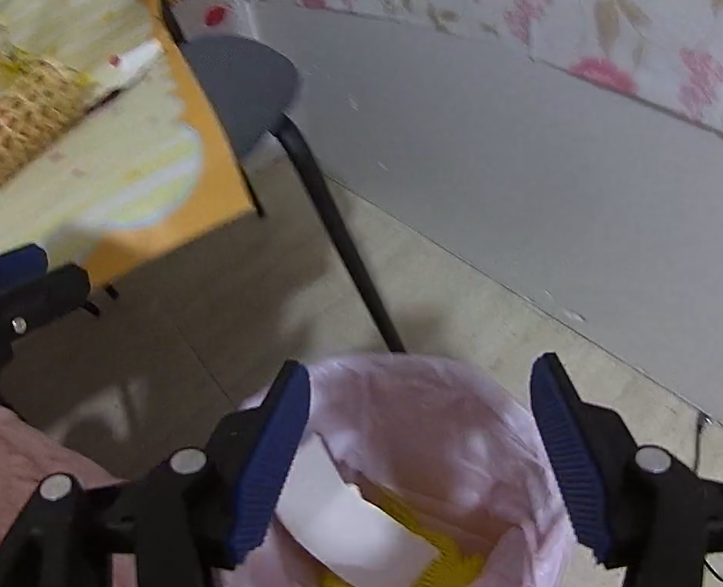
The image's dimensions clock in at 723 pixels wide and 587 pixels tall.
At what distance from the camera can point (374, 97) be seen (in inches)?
27.91

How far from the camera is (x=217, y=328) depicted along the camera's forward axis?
32.41 inches

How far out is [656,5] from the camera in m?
0.287

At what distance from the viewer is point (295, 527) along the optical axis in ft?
1.344

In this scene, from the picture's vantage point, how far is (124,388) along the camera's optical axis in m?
0.775

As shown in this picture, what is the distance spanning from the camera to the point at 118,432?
0.720 metres

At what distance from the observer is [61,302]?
6.11 inches

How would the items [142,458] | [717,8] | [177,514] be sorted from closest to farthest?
[177,514] → [717,8] → [142,458]

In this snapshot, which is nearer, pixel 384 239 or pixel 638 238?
pixel 638 238

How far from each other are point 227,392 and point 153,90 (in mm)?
485

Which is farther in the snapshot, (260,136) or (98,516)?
(260,136)

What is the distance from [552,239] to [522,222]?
51mm

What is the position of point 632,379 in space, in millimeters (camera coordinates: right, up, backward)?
(396, -136, -613)

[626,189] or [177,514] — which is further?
[626,189]

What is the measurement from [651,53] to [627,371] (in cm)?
47.2

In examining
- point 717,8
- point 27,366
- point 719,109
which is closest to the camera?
point 717,8

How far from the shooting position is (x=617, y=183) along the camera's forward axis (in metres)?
0.451

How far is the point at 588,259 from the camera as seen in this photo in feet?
1.842

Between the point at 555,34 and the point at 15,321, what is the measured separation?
1.598ft

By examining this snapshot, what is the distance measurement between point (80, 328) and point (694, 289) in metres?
1.082

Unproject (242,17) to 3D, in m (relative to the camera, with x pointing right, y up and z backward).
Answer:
(-0.262, 0.557, -0.833)

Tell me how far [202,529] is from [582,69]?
484mm

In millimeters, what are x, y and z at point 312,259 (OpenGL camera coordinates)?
(-92, 63, -887)
